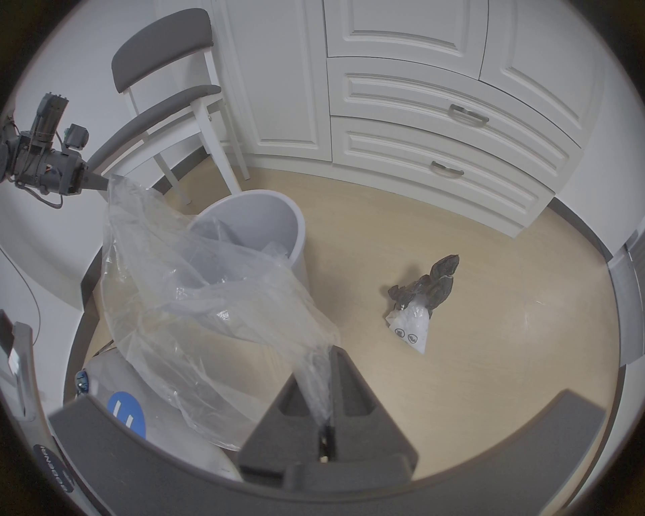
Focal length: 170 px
Query: Am I right that point (318,125) is closer to the camera than point (406,405), or not?
Result: nope
Query: Depth estimate for point (217,178), please.
Result: around 79.8 cm
Query: How far off is point (430,224) from point (379,294)?
Result: around 32.8 cm
Query: point (433,180) or point (427,349) nearer to camera
Result: point (427,349)
Query: Which is more close to camera, point (430,224) or point (379,294)?
Result: point (379,294)
